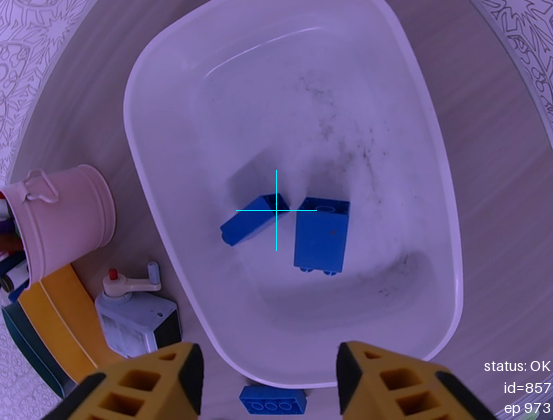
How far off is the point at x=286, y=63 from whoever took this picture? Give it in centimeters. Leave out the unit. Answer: 17.7
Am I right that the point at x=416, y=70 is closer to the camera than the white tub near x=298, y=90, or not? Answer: yes
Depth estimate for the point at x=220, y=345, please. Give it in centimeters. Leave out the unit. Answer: 17.6
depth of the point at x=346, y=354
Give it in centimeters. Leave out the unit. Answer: 8.1
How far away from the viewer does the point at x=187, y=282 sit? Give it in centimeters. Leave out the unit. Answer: 16.9
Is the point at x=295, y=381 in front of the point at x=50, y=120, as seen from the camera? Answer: yes
